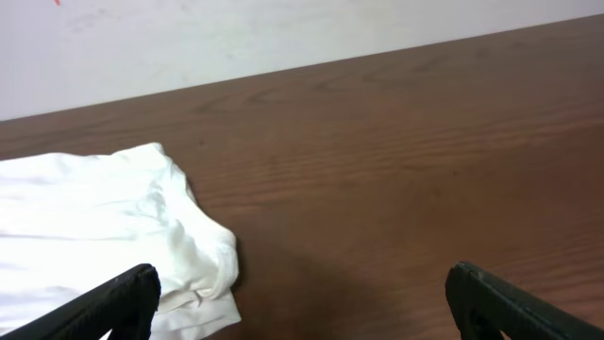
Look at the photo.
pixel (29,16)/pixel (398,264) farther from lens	pixel (29,16)
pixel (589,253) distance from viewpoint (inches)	10.1
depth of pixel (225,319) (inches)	9.1
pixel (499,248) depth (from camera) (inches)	10.5
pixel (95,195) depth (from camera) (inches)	10.5
